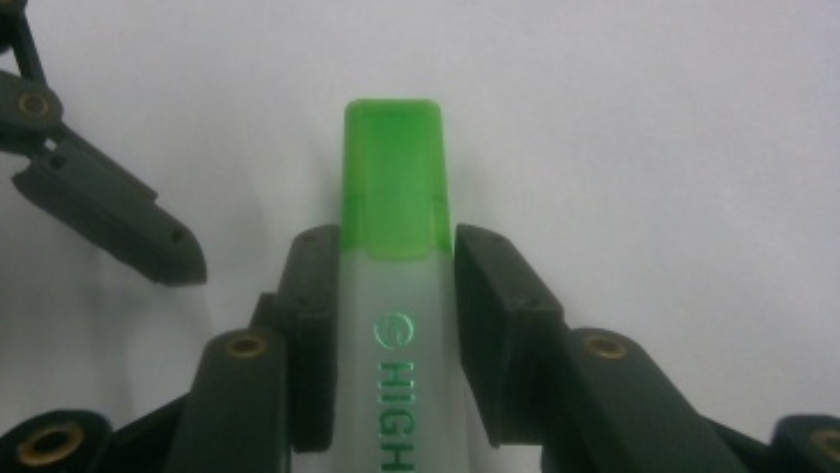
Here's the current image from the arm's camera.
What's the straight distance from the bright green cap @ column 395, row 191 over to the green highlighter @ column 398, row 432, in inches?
1.6 in.
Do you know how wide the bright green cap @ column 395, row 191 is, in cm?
1.8 cm.
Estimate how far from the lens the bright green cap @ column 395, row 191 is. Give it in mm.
91 mm.
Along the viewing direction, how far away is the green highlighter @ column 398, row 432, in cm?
7.4 cm.
